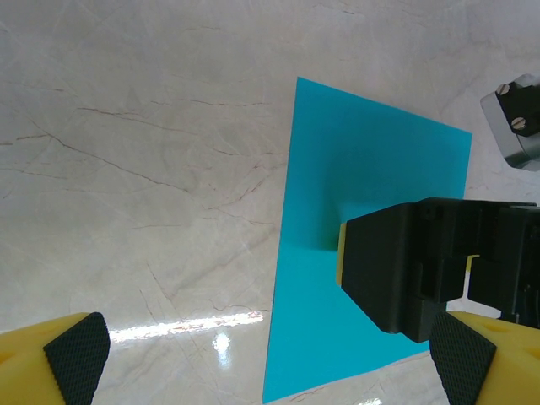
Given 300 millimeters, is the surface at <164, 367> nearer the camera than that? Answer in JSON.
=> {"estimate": true}
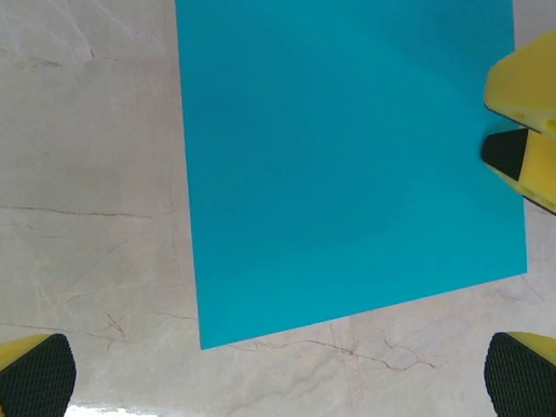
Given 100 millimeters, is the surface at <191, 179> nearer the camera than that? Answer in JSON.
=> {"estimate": false}
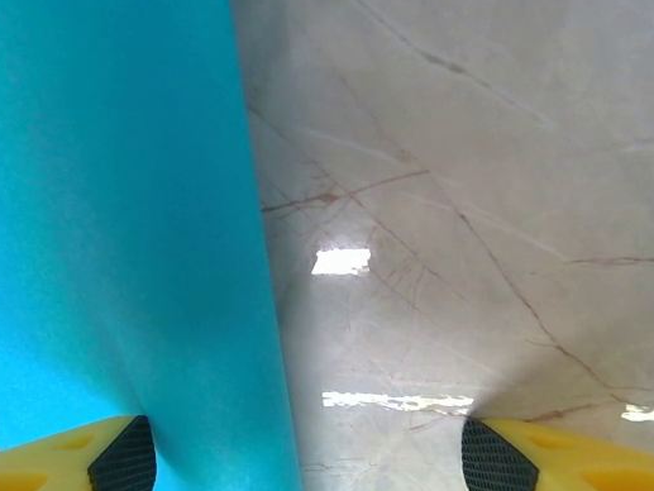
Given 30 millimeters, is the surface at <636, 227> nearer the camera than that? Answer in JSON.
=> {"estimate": false}
